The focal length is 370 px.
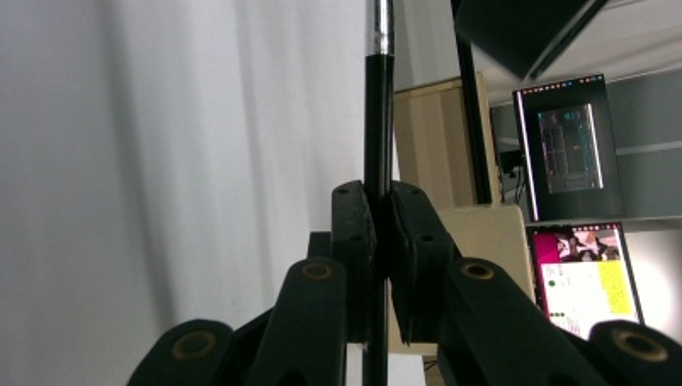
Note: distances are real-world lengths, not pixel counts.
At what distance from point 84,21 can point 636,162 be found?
7.085 ft

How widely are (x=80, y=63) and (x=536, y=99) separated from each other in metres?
1.832

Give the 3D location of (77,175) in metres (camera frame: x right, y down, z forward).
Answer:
(-0.067, -0.004, 0.094)

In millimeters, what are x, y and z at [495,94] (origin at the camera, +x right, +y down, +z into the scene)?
(722, -461, 1707)

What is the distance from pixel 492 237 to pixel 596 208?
66.62 inches

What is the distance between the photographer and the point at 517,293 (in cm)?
6.2

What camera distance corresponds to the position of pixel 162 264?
0.115 meters

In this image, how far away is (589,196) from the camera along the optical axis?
1560 millimetres

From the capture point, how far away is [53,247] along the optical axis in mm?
88

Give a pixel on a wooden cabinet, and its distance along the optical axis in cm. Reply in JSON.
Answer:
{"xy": [431, 148], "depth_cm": 142.2}

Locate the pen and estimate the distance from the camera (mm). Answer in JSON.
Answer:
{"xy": [376, 114], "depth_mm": 95}

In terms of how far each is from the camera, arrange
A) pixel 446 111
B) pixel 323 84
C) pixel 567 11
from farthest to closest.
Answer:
pixel 446 111 > pixel 323 84 > pixel 567 11

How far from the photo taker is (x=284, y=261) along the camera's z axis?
180 mm

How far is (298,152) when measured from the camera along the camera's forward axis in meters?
0.207

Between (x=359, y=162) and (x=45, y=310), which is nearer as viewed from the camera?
(x=45, y=310)

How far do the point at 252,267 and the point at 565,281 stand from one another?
173.0cm

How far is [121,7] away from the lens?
0.112 metres

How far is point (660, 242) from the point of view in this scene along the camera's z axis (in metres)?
3.419

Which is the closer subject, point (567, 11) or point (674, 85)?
point (567, 11)
